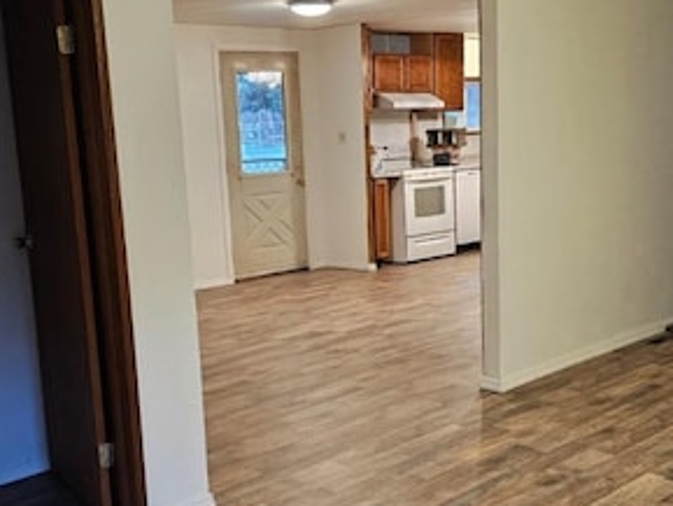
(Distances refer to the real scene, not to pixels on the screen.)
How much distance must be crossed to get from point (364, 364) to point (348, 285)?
273cm

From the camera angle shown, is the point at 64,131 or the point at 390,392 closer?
the point at 64,131

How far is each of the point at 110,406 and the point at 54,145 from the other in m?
0.95

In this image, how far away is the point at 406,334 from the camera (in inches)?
255

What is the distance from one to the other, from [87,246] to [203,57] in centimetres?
527

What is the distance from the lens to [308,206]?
30.9ft

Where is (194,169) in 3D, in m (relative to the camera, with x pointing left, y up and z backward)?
(1.23, 0.72, -8.53)

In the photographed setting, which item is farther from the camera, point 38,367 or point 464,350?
point 464,350

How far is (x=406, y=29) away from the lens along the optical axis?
9.37 meters

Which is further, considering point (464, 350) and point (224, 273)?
point (224, 273)

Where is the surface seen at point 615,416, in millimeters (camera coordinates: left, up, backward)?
(-1331, -776, -4539)

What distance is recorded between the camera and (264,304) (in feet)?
25.4

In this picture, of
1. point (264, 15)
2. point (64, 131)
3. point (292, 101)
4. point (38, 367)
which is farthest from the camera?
point (292, 101)

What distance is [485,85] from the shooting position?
194 inches

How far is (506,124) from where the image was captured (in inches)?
195

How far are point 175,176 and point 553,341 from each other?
2728 mm

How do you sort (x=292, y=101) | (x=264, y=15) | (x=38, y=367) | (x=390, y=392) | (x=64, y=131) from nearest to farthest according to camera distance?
(x=64, y=131), (x=38, y=367), (x=390, y=392), (x=264, y=15), (x=292, y=101)

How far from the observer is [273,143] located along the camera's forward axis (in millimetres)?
9203

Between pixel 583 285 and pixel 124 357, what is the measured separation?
308 centimetres

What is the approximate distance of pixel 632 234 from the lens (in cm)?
587

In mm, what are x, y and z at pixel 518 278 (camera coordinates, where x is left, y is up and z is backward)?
(-961, -138, -5104)

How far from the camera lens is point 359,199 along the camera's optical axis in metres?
9.11

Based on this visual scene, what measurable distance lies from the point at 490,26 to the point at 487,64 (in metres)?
0.18
